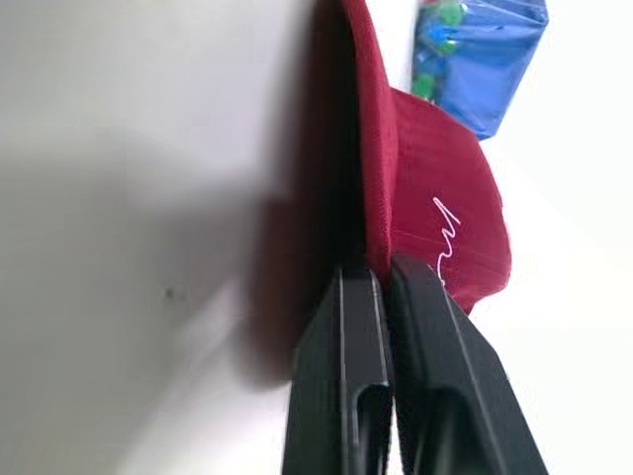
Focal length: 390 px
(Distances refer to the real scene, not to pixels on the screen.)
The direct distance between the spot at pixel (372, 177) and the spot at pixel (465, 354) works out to 4.1cm.
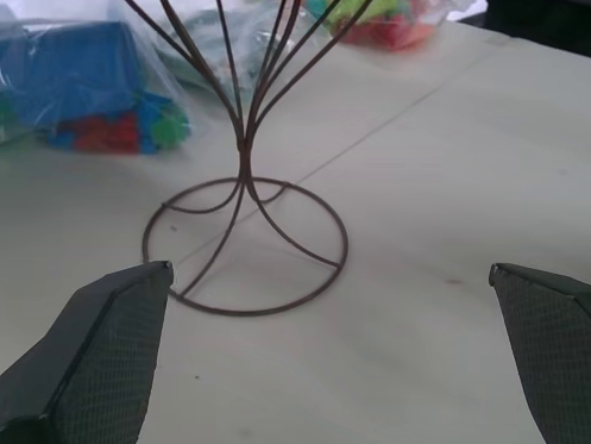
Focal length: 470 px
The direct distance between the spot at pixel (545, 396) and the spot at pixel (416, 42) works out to 70.4cm.
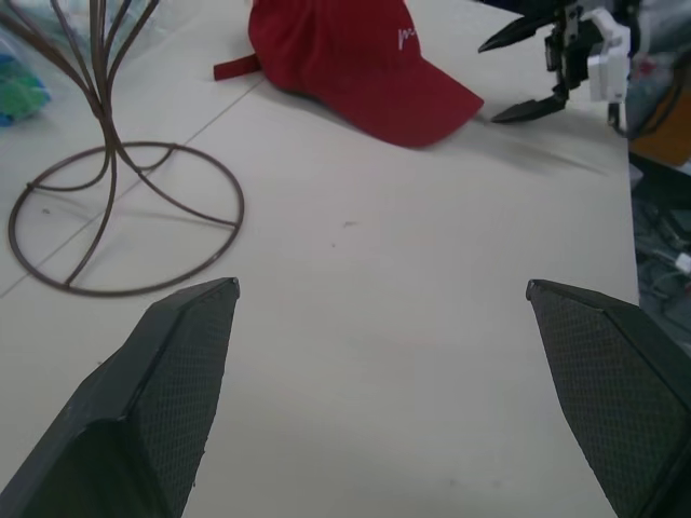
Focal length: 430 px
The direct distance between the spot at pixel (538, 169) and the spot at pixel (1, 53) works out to 47.1cm.
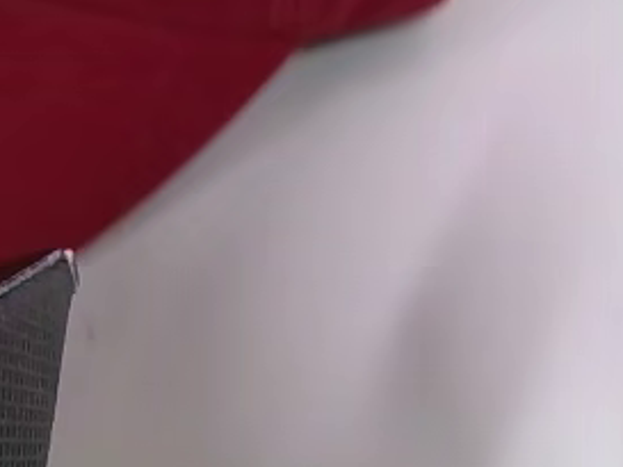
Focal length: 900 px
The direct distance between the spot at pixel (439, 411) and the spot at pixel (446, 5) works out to 11.4cm.
